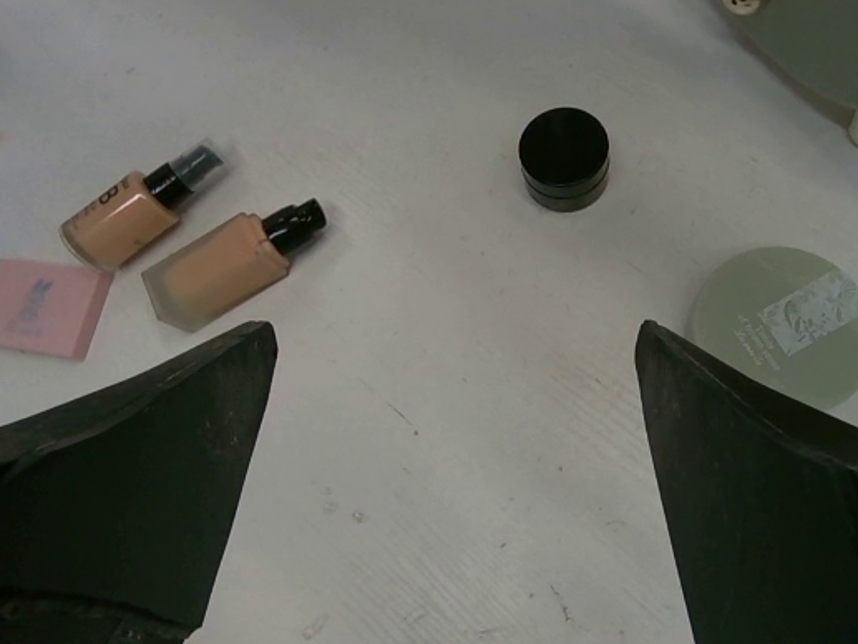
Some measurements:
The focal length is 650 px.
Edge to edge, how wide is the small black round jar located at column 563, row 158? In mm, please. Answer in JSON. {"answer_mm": 44}
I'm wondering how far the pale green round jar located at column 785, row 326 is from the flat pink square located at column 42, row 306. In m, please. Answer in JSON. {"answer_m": 0.397}
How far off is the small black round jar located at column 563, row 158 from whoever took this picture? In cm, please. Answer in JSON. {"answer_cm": 32.2}
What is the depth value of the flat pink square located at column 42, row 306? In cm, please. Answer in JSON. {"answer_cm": 37.3}
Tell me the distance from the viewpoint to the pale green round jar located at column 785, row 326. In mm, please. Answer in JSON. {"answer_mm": 281}
